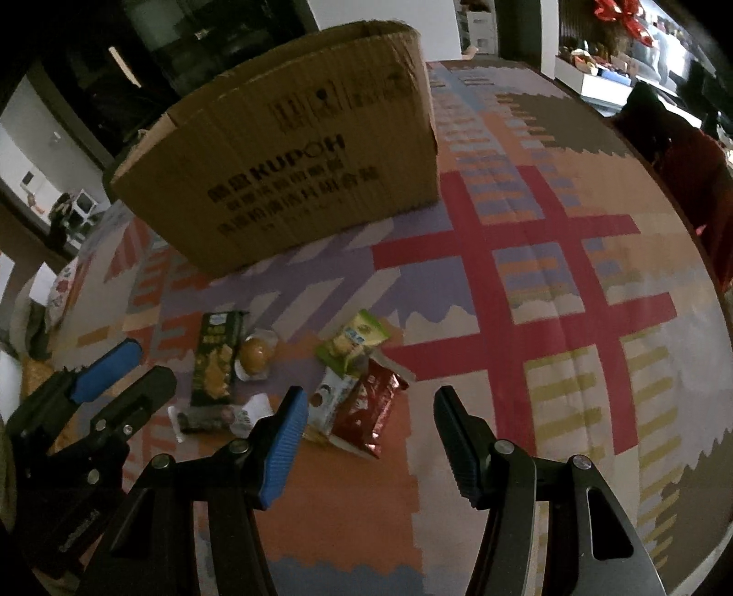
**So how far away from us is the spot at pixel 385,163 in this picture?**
17.7 cm

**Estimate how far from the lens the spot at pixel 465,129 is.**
26.9 cm

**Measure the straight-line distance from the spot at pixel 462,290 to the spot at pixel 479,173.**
13.3 cm

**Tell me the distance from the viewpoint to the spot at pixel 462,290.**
19.3 cm

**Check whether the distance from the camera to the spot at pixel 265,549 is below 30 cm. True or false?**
true

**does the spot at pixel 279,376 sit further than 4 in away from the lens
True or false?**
true

